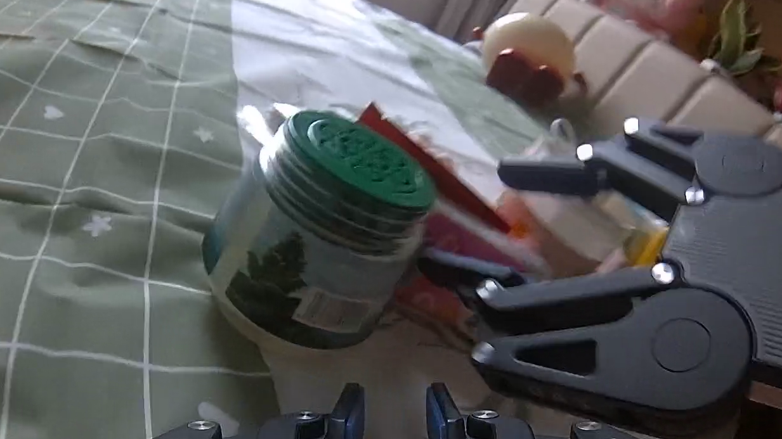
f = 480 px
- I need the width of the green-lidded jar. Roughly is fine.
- It measures about 7 cm.
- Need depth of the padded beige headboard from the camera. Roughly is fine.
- About 91 cm.
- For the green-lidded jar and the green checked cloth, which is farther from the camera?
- The green checked cloth is further away.
